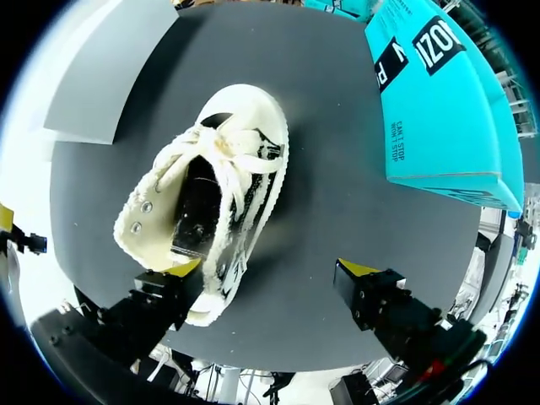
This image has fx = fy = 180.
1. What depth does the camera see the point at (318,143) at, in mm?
188 mm
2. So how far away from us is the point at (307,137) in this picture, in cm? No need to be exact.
19 cm
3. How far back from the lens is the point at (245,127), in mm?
119 mm
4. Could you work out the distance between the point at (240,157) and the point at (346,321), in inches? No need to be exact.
10 in
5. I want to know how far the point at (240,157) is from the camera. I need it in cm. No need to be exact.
11 cm
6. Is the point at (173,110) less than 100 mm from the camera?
no
